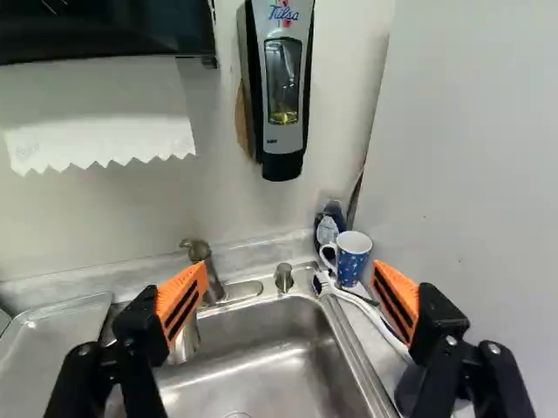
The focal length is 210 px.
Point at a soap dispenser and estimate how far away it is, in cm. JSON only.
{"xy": [282, 78], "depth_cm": 33.6}
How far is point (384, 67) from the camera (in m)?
0.409
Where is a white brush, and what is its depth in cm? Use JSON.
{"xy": [367, 312], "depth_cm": 49.9}
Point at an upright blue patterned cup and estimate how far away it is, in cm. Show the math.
Pixel: (352, 258)
Edges: (337, 238), (362, 271)
Size in the image = sqrt((362 - 337)**2 + (271 - 238)**2) = 41 px
True size ~ 10.8 cm
Depth = focal length * true size / size in the image = 210 * 10.8 / 41 = 55.3 cm
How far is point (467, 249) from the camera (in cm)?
30.3
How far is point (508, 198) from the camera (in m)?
0.248
